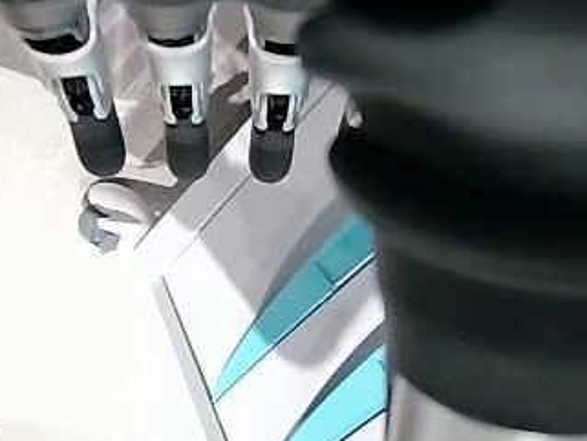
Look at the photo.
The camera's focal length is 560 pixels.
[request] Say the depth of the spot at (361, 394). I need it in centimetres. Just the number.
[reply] 44.7
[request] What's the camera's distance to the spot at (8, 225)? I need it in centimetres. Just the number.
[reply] 80.4
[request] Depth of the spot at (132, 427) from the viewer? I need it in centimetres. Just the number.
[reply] 124.7
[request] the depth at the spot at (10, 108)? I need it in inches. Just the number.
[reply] 28.3
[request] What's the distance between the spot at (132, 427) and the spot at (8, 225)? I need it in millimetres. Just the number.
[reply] 660
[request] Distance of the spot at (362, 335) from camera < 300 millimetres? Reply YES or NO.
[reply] NO
